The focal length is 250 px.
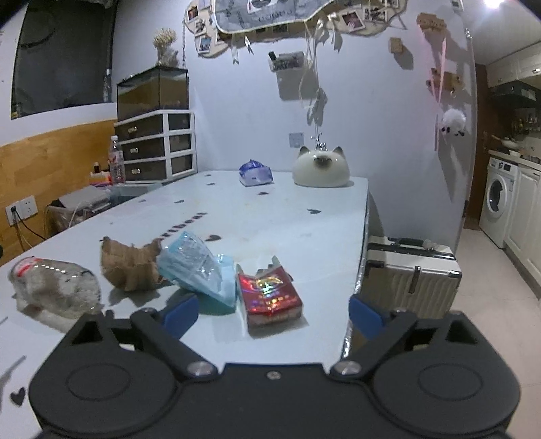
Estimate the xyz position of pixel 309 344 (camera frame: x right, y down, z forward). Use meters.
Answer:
(0.031, 0.101, 0.214)

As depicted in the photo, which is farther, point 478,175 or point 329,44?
point 478,175

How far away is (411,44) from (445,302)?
2.974ft

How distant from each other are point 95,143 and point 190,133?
58.4 centimetres

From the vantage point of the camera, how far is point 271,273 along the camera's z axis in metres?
0.280

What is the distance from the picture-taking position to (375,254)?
2.582ft

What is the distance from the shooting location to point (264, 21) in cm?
71.3

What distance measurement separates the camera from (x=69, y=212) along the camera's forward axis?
732 mm

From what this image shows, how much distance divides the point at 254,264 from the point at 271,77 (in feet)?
2.636

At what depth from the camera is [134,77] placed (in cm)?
81.2

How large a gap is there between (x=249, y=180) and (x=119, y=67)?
47.19 inches

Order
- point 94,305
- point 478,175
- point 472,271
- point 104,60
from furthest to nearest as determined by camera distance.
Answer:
1. point 478,175
2. point 472,271
3. point 104,60
4. point 94,305

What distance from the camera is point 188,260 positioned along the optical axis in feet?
0.862

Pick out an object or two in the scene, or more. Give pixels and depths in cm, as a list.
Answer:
- red foil packet [271, 295]: 24.7 cm
- blue plastic wrapper [200, 270]: 26.1 cm
- crumpled brown paper scrap [130, 268]: 26.2 cm

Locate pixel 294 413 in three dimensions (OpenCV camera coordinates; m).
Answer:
(0.004, 0.037, 0.042)

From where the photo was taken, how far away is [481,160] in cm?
211.7

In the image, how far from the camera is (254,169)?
0.765 metres

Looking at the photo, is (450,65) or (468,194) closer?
(450,65)
